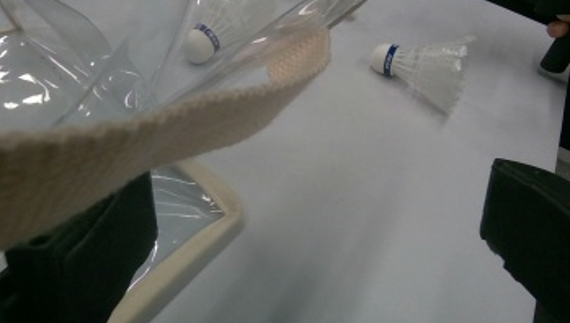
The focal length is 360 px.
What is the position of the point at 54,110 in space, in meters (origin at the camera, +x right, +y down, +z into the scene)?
(-0.141, -0.032, 0.215)

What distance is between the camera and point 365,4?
0.413 m

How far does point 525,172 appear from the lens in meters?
0.079

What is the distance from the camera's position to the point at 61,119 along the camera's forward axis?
210 mm

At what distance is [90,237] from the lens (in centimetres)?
6.3

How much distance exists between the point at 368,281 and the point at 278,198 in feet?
0.212

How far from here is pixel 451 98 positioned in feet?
0.902

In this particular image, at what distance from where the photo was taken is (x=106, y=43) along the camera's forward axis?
0.893 feet

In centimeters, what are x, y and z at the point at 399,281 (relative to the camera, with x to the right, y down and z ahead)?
(5.8, 6.1, 18.2)

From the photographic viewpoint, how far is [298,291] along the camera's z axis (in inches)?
6.62

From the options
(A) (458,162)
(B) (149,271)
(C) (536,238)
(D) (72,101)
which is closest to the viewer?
(C) (536,238)

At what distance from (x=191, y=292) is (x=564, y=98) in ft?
1.291

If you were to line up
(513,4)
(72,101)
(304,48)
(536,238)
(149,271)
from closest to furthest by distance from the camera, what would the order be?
(536,238) < (304,48) < (149,271) < (72,101) < (513,4)

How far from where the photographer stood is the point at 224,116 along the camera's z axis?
61 mm

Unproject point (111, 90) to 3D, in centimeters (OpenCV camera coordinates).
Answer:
(-11.7, -4.8, 23.6)

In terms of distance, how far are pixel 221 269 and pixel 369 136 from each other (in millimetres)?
143

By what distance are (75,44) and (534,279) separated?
0.304 m

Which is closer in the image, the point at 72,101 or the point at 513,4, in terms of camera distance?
the point at 72,101

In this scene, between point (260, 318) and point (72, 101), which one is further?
point (72, 101)

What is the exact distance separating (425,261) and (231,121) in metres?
0.166

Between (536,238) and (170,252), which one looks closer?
(536,238)

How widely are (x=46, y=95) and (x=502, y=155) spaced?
0.324 metres

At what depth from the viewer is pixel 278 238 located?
0.185m
